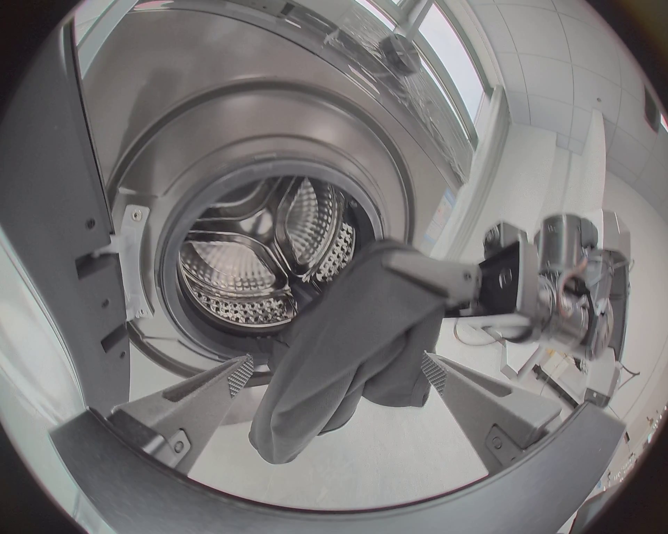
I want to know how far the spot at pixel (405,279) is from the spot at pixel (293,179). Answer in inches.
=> 16.5 in
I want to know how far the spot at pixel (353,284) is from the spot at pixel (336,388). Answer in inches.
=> 3.5 in
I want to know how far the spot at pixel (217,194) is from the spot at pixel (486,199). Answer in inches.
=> 99.9 in
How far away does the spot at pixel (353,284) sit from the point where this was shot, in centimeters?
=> 14.0 cm
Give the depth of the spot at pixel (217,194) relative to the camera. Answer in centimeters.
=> 13.8 cm
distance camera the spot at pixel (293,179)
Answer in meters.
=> 0.437 m
